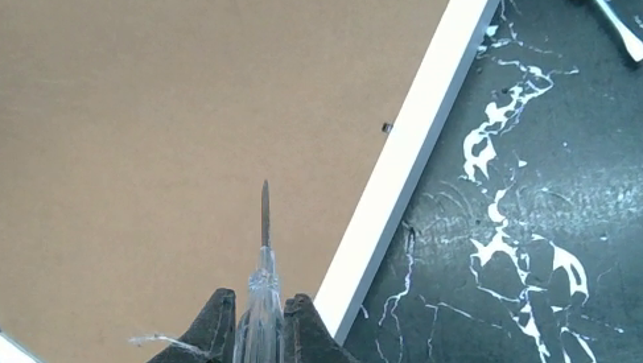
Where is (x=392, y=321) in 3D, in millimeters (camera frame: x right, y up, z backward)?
(38, -76, -306)

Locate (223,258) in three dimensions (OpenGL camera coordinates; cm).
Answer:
(-5.6, -4.4, -32.4)

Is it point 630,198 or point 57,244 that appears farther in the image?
point 57,244

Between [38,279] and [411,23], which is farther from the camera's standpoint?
[38,279]

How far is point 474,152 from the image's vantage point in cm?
31.0

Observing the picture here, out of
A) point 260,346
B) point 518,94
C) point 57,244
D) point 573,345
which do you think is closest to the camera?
point 260,346

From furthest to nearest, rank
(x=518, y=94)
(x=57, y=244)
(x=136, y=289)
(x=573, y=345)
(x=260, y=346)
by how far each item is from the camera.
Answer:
(x=57, y=244), (x=136, y=289), (x=518, y=94), (x=573, y=345), (x=260, y=346)

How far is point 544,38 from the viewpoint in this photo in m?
0.309

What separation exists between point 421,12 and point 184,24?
0.484 feet

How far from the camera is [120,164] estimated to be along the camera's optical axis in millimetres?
360

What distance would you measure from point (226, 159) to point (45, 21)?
184 mm

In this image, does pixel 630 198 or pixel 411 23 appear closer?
pixel 630 198

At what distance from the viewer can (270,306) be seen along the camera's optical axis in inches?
5.48

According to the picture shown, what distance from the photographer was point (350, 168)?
1.012ft

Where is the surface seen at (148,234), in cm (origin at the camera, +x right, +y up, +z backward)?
(-10.6, -3.3, -34.4)

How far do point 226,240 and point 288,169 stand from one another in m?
0.054

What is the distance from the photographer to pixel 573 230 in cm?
28.7

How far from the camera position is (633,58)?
293 millimetres

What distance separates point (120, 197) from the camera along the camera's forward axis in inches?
14.00

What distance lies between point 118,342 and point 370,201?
17.8 centimetres

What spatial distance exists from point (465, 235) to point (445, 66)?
0.286 ft

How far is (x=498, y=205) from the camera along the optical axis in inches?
11.84

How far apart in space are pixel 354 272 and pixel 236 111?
0.119 metres
